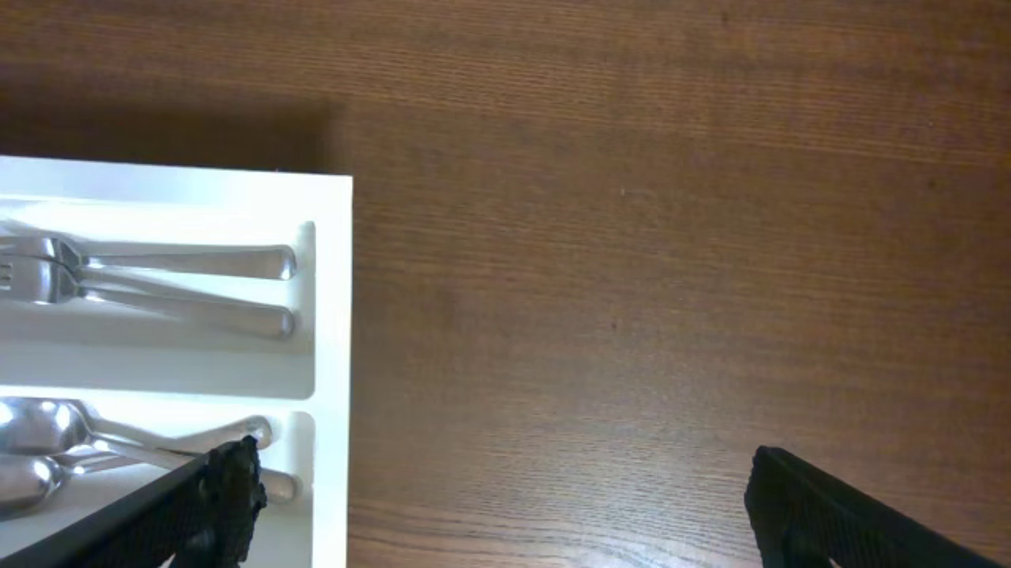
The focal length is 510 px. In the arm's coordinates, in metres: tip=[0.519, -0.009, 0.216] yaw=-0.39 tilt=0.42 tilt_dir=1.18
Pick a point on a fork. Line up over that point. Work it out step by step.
Fork: pixel (37, 281)
Where the gripper would land: (502, 338)
Gap right in the picture ≈ -0.272 m
Gap up in the picture ≈ 0.032 m
Picture right, in the arm's axes = (cos(yaw), sin(yaw)) = (cos(-0.39), sin(-0.39)) = (0.925, -0.380)
Picture up, in the arm's axes = (-sin(yaw), cos(yaw)) = (0.380, 0.925)
Move = gap right × picture right + gap up × picture up = -0.272 × (0.925, -0.380) + 0.032 × (0.380, 0.925) = (-0.239, 0.133) m
Target = tip + move = (0.519, -0.009) + (-0.239, 0.133) = (0.280, 0.124) m
Length of the move = √((-0.239)² + 0.133²) = 0.274 m
Already lined up (within 0.02 m)? 0.274 ≥ 0.02, so no
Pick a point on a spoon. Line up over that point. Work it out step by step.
Spoon: pixel (43, 425)
Where the gripper would land: (502, 338)
Gap right in the picture ≈ -0.270 m
Gap up in the picture ≈ -0.053 m
Picture right, in the arm's axes = (cos(yaw), sin(yaw)) = (cos(-0.39), sin(-0.39)) = (0.925, -0.380)
Picture up, in the arm's axes = (-sin(yaw), cos(yaw)) = (0.380, 0.925)
Move = gap right × picture right + gap up × picture up = -0.270 × (0.925, -0.380) + (-0.053) × (0.380, 0.925) = (-0.270, 0.054) m
Target = tip + move = (0.519, -0.009) + (-0.270, 0.054) = (0.249, 0.045) m
Length of the move = √((-0.270)² + 0.054²) = 0.275 m
Already lined up (within 0.02 m)? 0.275 ≥ 0.02, so no
